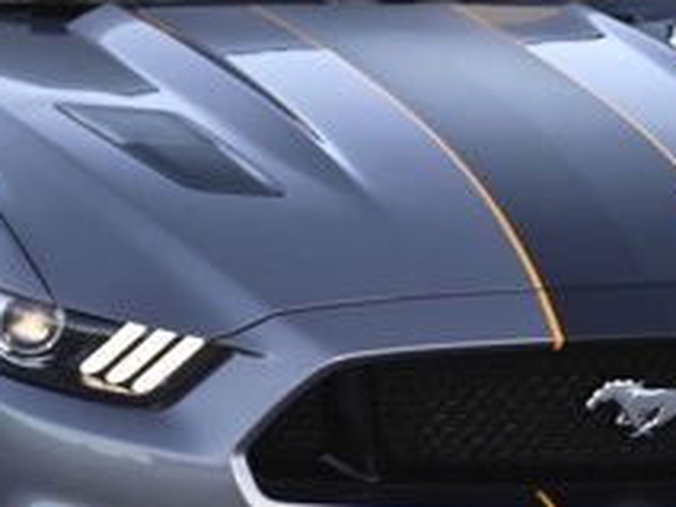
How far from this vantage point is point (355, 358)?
4550 mm

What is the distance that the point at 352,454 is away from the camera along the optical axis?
4.60m

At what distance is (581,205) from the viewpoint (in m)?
4.92

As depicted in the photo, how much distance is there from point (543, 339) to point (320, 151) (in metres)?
0.60

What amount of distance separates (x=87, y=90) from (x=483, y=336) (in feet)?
3.37

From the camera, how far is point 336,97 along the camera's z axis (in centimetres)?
532

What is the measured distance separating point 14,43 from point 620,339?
147 centimetres

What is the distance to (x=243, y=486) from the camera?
4.54 m

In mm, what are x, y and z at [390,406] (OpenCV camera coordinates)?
(68, 199, 4624)

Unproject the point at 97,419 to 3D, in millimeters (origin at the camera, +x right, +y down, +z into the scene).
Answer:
(-312, 215, 4616)

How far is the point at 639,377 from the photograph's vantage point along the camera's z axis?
185 inches

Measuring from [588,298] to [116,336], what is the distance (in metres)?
0.62

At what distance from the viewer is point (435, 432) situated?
15.2 ft

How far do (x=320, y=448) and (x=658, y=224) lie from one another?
601 millimetres

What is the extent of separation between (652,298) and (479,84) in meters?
0.84

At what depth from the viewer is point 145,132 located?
513 cm

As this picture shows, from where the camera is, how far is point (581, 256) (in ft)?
15.6

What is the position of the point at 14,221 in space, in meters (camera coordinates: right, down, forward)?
(-0.44, -0.04, 4.84)
